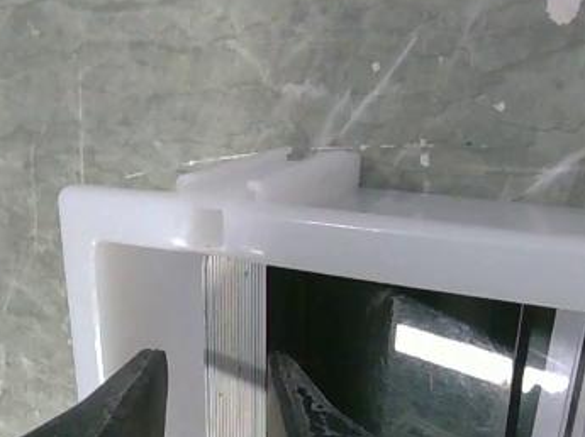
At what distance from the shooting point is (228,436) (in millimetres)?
158

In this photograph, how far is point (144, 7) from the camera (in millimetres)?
206

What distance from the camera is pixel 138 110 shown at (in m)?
0.215

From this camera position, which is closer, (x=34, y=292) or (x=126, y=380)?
(x=126, y=380)

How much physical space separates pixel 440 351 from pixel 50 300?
151 mm

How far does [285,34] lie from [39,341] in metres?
0.154

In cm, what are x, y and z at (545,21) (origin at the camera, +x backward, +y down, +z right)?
(-16.5, -4.6, 5.9)

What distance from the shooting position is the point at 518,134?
0.563ft

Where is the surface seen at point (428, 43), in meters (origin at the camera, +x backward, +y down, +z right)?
(-0.176, -0.044, 0.034)

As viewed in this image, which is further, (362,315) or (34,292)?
(34,292)

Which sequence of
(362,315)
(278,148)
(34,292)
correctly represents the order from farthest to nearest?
(34,292)
(278,148)
(362,315)

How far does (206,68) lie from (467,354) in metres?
0.111

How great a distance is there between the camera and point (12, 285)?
0.833 ft

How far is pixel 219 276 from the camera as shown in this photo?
0.149 m

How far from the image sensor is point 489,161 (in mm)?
176

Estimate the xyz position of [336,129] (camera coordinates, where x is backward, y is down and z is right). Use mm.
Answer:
(-190, -24, 12)

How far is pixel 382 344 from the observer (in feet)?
0.586

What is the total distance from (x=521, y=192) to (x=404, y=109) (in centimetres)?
3.7

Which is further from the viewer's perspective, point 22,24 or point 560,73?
point 22,24

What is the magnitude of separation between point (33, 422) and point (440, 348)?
0.182 m

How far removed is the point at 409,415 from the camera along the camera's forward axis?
7.14 inches

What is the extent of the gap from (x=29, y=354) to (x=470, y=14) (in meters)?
0.203

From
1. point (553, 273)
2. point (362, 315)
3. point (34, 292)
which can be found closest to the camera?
point (553, 273)
